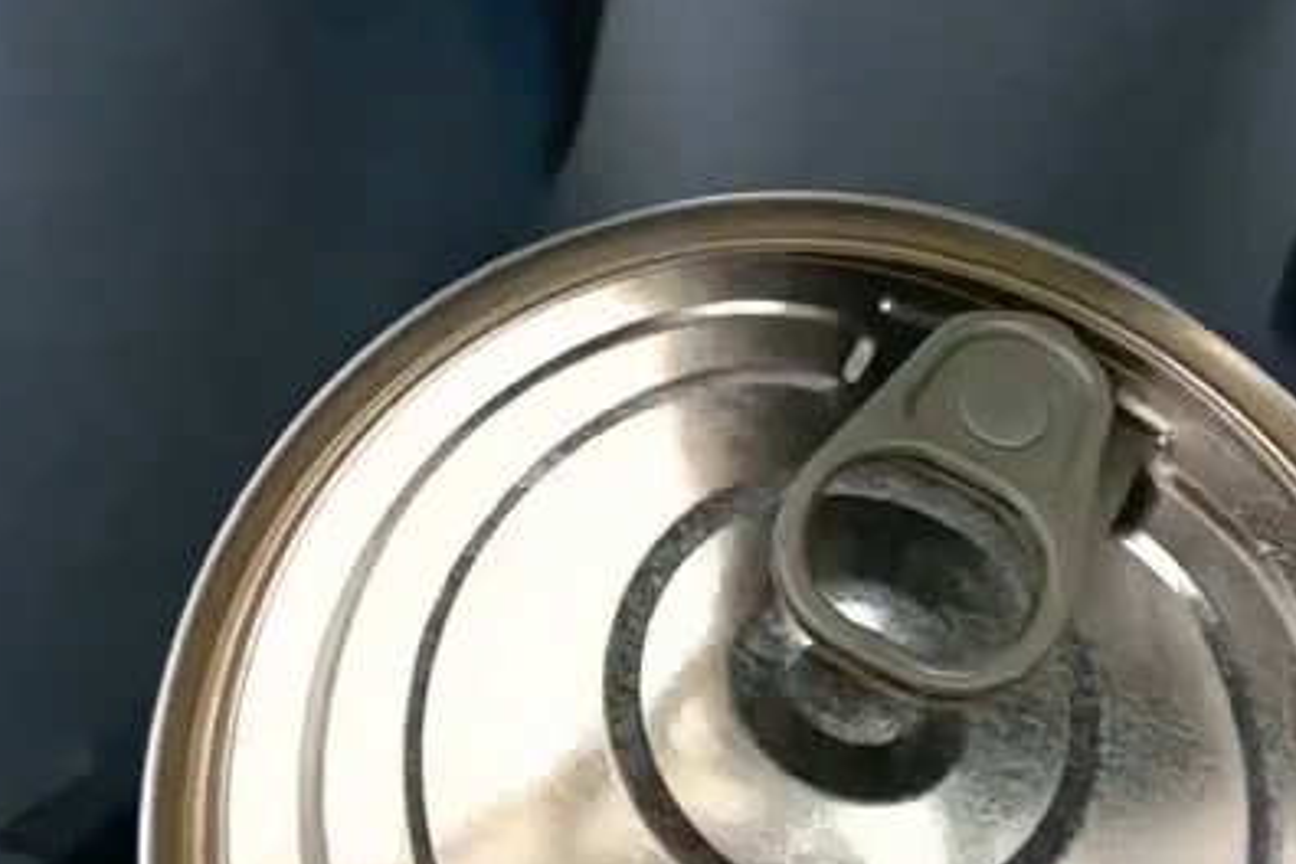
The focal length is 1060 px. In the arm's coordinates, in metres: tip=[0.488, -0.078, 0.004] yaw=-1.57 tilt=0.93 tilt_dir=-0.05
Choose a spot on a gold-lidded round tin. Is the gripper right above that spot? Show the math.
Gold-lidded round tin: pixel (649, 757)
Where the gripper would land: (788, 644)
Error right in the image: about -0.015 m
Error up in the image: about -0.022 m
Image right, in the arm's axes = (cos(yaw), sin(yaw)) = (cos(-1.57), sin(-1.57)) = (0.001, -1.000)
Image up, in the arm's axes = (-sin(yaw), cos(yaw)) = (1.000, 0.001)
Move = error right * image right + error up * image up = -0.015 * (0.001, -1.000) + (-0.022) * (1.000, 0.001) = (-0.022, 0.015) m
New position = tip + move = (0.488, -0.078) + (-0.022, 0.015) = (0.466, -0.063) m
Length of the move = sqrt((-0.022)^2 + 0.015^2) = 0.027 m
Lined up (within 0.02 m)? 0.027 >= 0.02, so no
